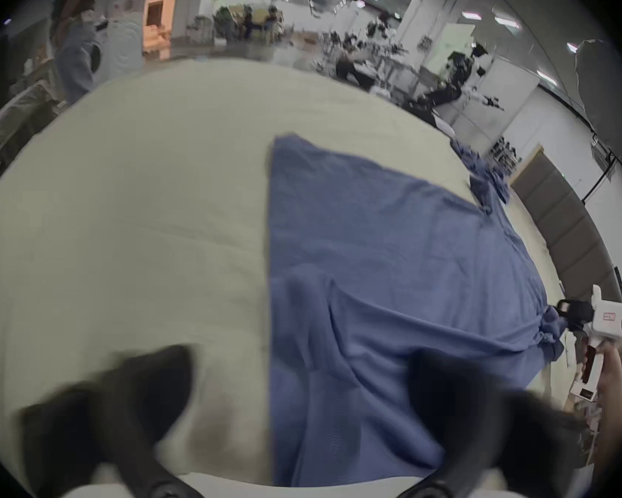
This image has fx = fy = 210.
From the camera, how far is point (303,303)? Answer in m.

0.141 meters

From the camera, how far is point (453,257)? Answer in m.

0.230 meters

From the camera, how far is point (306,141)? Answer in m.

0.264 meters

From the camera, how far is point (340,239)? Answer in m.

0.184 meters

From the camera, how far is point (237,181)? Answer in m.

0.186 meters

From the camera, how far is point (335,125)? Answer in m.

0.328 meters

